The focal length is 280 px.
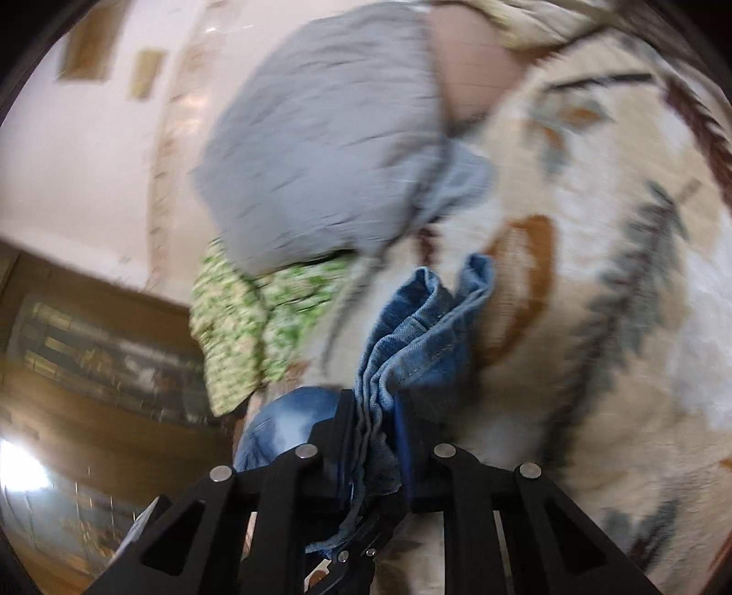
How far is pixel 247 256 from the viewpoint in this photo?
0.514 metres

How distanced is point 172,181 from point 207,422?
1.021 metres

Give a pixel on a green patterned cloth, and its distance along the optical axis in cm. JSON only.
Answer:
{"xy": [238, 311], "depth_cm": 59.0}

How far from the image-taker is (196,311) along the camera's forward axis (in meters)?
0.750

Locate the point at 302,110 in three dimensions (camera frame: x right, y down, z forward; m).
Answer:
(-0.090, -0.281, 0.286)

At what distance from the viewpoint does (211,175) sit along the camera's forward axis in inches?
18.97

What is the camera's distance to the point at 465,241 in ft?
0.887

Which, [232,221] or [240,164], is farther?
[232,221]

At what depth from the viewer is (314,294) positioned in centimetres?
52.4

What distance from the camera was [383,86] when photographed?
25.1cm

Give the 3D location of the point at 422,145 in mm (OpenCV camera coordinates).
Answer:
(63, -212, 284)

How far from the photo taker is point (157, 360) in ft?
3.369

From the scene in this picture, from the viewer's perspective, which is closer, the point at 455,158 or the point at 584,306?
the point at 584,306

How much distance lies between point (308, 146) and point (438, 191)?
178 millimetres

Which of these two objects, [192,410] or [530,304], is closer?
[530,304]

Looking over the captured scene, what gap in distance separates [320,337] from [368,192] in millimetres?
274

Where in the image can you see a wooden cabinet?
(92, 366)

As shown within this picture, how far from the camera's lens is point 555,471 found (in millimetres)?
140

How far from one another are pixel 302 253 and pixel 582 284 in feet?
1.258
